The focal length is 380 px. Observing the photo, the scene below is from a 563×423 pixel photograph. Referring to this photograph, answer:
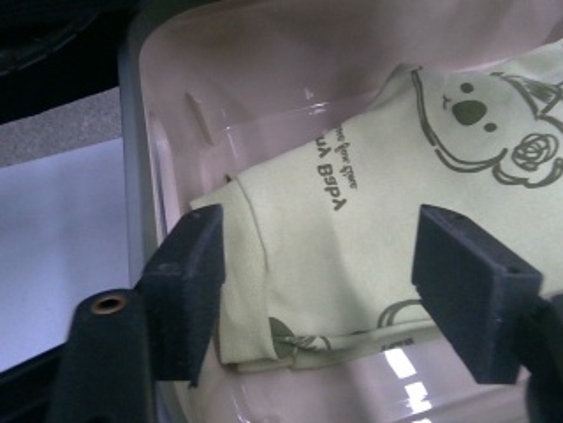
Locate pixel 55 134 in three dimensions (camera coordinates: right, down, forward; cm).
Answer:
(-69.3, -23.5, 117.2)

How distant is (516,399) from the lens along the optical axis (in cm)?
15.1

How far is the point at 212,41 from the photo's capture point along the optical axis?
0.187 metres

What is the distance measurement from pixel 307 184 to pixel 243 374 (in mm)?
83

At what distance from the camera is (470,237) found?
81mm

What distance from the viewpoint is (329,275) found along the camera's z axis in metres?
0.151

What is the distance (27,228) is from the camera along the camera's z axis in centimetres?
21.1

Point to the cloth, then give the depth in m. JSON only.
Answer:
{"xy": [456, 192], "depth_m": 0.163}

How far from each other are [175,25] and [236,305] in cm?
12.7

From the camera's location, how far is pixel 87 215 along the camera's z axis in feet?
0.696

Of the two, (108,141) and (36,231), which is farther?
(108,141)

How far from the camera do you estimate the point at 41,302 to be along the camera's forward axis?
18.9 centimetres

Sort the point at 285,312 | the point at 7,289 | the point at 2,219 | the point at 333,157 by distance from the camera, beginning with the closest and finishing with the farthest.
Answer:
the point at 285,312, the point at 333,157, the point at 7,289, the point at 2,219

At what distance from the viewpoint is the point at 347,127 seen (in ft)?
0.570

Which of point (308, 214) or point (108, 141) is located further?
point (108, 141)

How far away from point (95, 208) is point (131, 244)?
0.133m

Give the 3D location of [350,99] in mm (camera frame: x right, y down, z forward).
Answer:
(43, -69, 236)

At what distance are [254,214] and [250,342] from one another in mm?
48

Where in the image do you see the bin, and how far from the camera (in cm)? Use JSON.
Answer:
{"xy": [136, 133], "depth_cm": 12.5}
